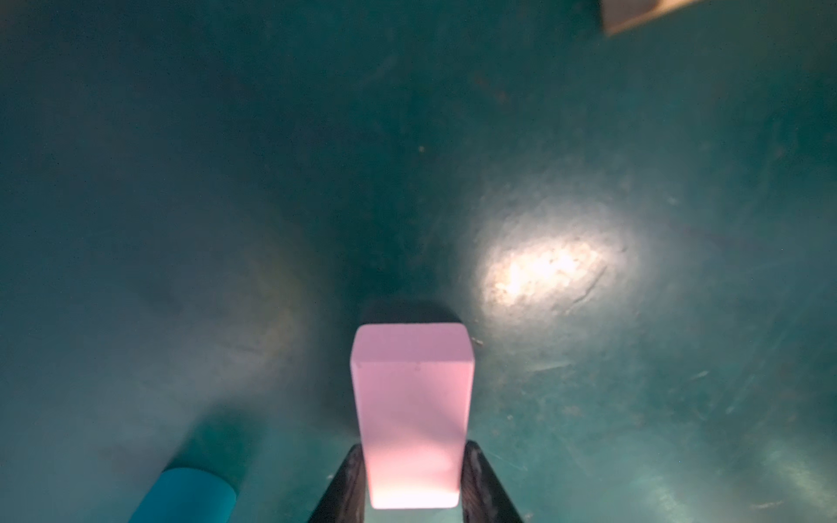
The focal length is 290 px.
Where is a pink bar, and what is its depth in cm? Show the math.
Location: (411, 360)
Edges: (358, 416), (468, 415)
Span in pixels = sqrt((468 - 358)^2 + (416 - 415)^2) = 110 px
Real span: about 2.9 cm
Depth = focal length * real span / span in pixels = 290 * 2.9 / 110 = 7.6 cm
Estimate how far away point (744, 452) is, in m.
0.113
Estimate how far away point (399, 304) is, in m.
0.081
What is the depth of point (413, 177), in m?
0.065
